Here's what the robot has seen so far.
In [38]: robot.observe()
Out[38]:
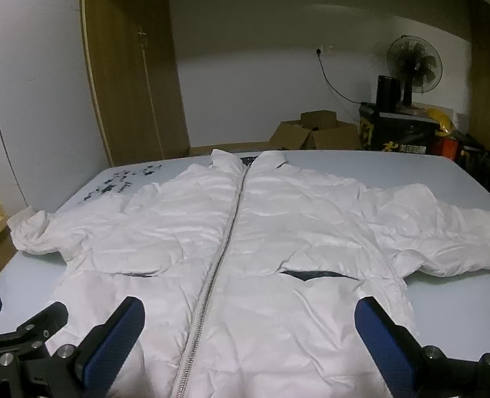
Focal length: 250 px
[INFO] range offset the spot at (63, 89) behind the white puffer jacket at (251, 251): 0.322 m.
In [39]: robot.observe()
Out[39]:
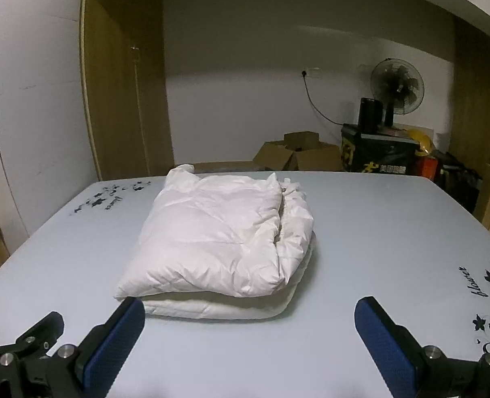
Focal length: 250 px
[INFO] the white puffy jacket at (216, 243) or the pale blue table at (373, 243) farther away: The pale blue table.
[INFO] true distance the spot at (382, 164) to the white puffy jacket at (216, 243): 1.632 m.
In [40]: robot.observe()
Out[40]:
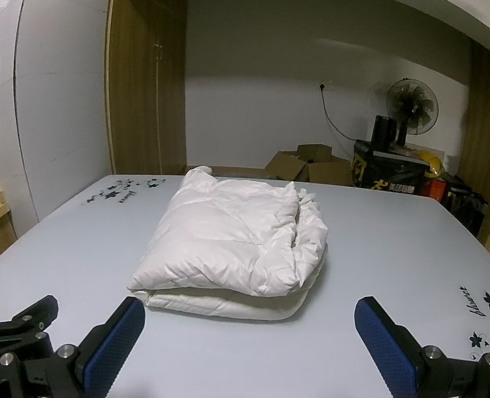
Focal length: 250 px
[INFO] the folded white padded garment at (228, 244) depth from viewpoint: 0.335 m.
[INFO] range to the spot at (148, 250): 0.379 m.
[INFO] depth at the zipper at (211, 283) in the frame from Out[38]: 0.311 m.
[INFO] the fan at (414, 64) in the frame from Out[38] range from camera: 1.239 m.
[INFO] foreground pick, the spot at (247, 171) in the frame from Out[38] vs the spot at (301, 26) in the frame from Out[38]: The spot at (247, 171) in the frame from Out[38].
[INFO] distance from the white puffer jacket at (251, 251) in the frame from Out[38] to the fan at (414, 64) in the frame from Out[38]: 1.785 m.
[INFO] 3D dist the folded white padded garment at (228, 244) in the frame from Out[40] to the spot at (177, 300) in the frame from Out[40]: 0.112 m.
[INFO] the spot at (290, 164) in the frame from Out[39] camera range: 1.490 m.
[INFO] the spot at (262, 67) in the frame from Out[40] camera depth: 1.751 m.
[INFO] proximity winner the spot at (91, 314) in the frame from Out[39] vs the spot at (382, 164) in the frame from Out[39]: The spot at (91, 314) in the frame from Out[39].
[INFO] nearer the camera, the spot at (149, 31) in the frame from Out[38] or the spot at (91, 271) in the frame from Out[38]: The spot at (91, 271) in the frame from Out[38].
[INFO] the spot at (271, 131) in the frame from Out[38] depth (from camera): 1.937 m.
